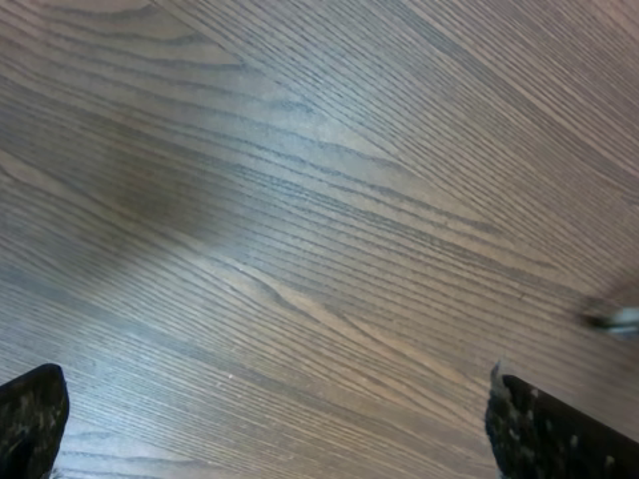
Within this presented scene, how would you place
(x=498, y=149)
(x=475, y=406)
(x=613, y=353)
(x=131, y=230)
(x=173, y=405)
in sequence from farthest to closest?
(x=613, y=353) → (x=475, y=406) → (x=498, y=149) → (x=173, y=405) → (x=131, y=230)

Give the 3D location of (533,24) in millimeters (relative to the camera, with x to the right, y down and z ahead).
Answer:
(155, -157, 328)

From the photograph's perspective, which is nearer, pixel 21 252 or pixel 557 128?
pixel 21 252

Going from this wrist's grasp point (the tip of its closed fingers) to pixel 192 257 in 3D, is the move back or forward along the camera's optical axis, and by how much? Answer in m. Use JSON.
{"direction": "forward", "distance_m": 0.204}

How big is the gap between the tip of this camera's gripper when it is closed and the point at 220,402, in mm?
266

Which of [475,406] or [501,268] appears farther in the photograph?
[475,406]

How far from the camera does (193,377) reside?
1.056ft

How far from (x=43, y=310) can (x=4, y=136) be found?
0.116 meters

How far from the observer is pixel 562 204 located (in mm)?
376

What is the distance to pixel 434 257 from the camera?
0.354 meters

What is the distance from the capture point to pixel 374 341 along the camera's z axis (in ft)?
1.177

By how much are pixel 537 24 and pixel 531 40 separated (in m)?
0.011

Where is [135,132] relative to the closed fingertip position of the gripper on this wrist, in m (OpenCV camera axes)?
(-0.109, -0.103, 0.173)

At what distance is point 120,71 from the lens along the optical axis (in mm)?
257

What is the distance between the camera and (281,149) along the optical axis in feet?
0.978

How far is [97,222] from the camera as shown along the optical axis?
27.5 cm

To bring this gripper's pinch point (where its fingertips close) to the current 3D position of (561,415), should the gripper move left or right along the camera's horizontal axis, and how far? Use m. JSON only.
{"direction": "right", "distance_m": 0.050}

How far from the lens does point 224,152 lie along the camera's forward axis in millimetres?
287

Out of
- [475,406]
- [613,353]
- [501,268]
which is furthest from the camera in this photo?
[613,353]

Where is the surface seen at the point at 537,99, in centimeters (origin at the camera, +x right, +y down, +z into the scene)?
(16.6, -10.8, 34.4)

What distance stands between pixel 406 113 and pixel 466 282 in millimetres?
149

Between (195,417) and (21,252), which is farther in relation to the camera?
(195,417)

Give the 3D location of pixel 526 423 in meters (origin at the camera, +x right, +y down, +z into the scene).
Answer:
(0.039, 0.035, 0.084)

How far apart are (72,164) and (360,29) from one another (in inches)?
8.20

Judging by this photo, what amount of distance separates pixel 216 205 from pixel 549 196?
271 millimetres

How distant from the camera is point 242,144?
0.951 ft

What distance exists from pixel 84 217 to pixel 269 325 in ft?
0.498
